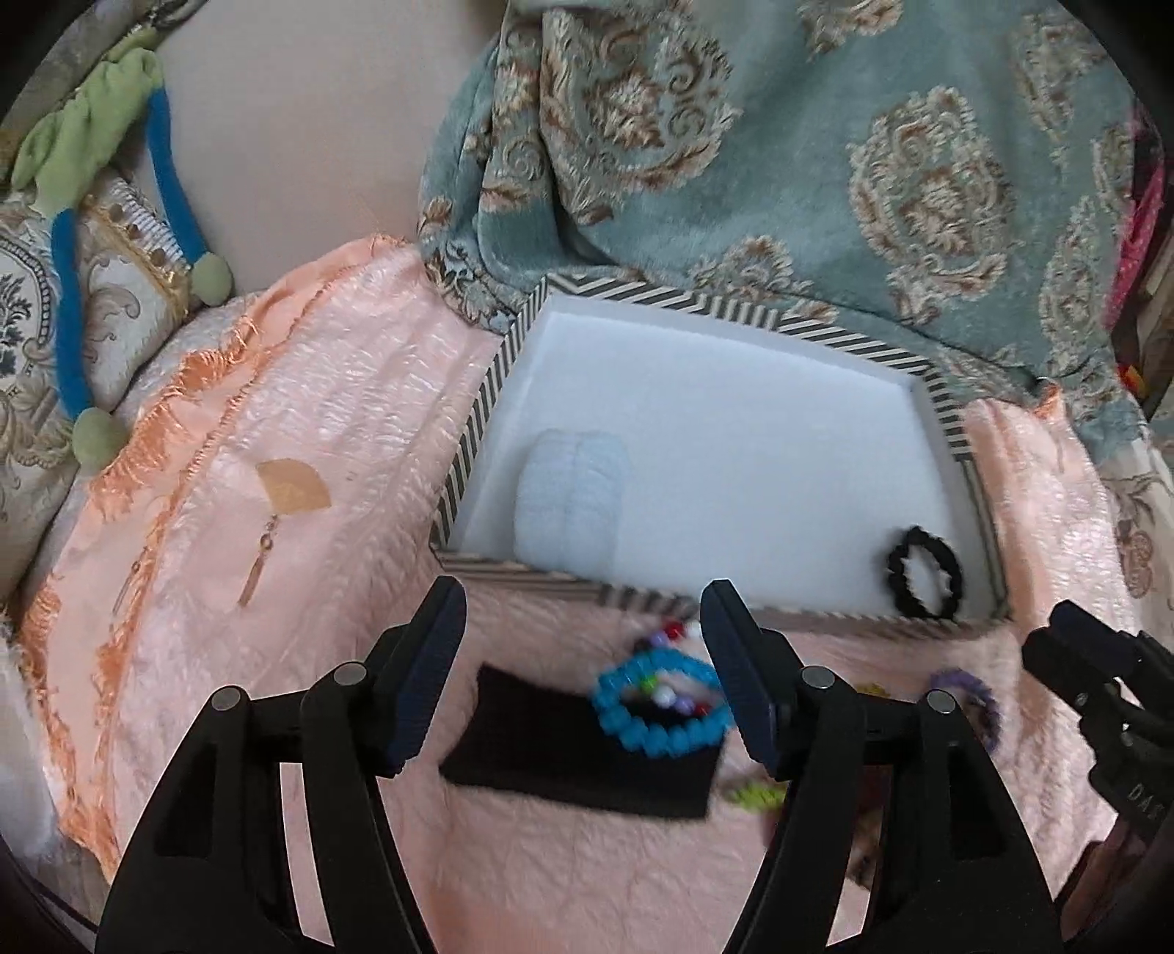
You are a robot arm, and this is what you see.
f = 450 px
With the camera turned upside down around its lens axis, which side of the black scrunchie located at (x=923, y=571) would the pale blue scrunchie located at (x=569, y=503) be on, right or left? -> right
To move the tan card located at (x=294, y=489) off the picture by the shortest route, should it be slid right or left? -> left
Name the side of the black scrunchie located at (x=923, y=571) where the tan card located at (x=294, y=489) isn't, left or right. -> right
